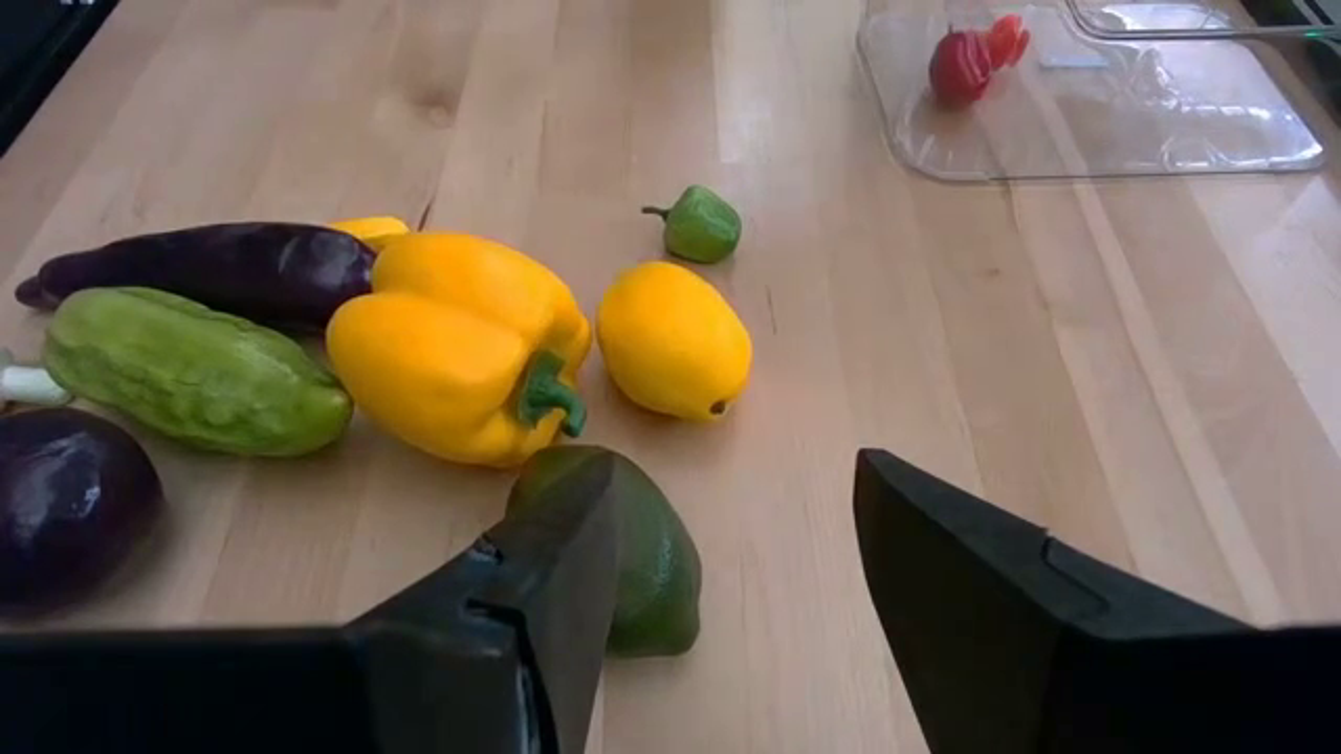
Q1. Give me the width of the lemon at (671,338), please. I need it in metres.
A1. roughly 0.064 m

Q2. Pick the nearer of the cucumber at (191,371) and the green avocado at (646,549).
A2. the green avocado

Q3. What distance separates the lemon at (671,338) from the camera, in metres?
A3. roughly 0.241 m

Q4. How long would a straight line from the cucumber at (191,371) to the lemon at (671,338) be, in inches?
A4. roughly 6.5 in

